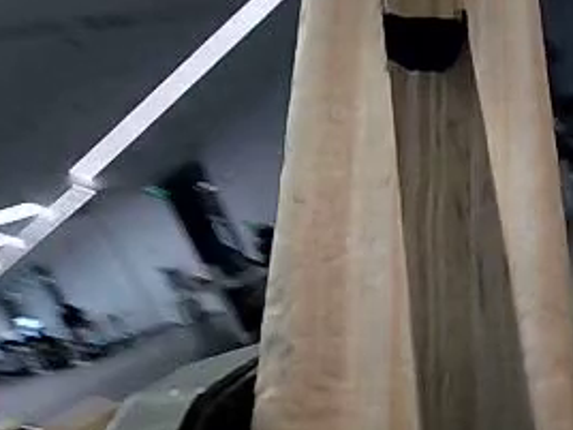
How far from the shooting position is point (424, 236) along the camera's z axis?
0.085 meters

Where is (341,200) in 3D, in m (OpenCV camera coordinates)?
(0.008, -0.002, 0.090)

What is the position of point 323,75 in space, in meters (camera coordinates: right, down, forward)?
(0.006, -0.020, 0.102)

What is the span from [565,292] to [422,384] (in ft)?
0.076

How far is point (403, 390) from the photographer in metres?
0.073

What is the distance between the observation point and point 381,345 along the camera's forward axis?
77 mm

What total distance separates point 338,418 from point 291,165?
0.039m

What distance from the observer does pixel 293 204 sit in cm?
9.2

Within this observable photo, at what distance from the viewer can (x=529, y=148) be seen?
0.090 meters

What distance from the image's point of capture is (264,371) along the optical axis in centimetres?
7.7

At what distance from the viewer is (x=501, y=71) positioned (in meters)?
0.096

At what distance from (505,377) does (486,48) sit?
5.1cm

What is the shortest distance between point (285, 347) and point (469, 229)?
0.029 m

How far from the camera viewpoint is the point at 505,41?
0.099m

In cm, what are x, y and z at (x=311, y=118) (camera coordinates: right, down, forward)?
(0.4, -1.4, 9.9)

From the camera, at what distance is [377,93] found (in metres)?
0.098
